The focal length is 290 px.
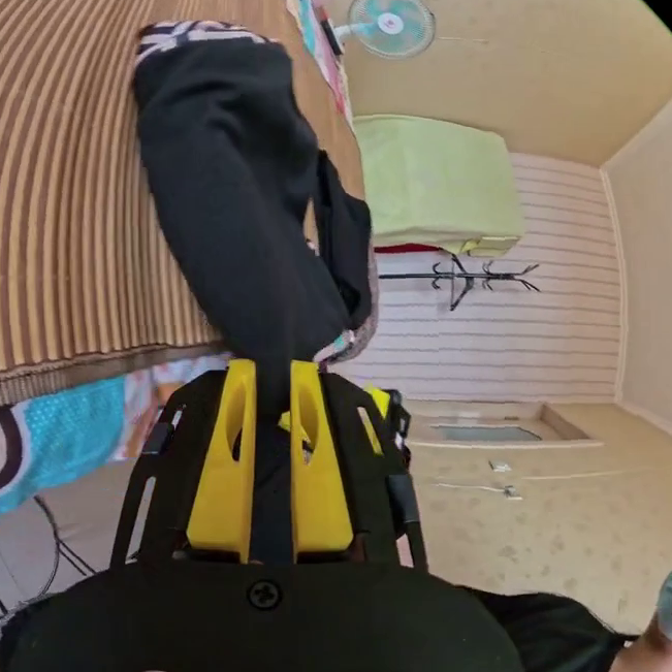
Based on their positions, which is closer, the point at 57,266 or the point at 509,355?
the point at 57,266

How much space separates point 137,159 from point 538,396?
3223 millimetres

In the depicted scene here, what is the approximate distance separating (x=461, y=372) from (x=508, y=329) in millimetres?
580

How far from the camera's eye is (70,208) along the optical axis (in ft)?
0.389

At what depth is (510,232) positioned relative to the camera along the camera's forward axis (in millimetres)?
2059

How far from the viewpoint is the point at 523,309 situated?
240.6cm

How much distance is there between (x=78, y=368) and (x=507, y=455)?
203.6 cm

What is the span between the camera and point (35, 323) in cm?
10.2

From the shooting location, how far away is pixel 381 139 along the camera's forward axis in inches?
78.21

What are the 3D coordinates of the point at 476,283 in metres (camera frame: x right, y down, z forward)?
(1.240, -0.473, 2.448)

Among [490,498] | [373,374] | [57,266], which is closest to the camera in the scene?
[57,266]

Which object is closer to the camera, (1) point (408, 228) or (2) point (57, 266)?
(2) point (57, 266)

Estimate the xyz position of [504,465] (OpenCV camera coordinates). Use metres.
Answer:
(1.010, 0.701, 1.468)

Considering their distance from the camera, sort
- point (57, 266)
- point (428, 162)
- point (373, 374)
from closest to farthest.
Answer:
point (57, 266) → point (428, 162) → point (373, 374)

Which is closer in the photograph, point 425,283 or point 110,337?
point 110,337

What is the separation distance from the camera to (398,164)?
2010 millimetres

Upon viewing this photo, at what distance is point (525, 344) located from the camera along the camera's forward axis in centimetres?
245.0

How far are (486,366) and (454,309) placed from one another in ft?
2.003

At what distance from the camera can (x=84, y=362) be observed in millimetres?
134

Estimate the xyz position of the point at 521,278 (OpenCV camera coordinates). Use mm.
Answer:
(1668, -538, 2358)

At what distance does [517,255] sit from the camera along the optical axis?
91.93 inches

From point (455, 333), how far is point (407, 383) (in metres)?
0.646

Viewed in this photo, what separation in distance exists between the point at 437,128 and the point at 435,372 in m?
2.073
